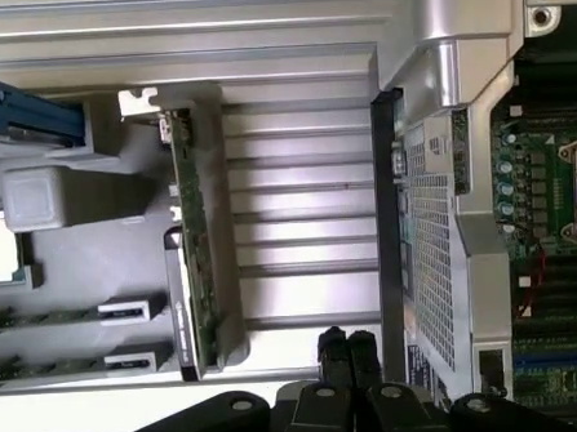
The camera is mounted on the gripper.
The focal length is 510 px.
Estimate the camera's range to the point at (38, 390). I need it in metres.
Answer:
~0.388 m
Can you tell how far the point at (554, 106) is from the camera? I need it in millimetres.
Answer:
~345 mm
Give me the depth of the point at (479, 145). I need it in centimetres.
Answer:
~21.7 cm
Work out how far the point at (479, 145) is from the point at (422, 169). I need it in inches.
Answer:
~2.2 in
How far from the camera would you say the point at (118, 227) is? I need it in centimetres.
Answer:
~36.7 cm
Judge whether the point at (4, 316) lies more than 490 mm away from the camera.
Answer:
no
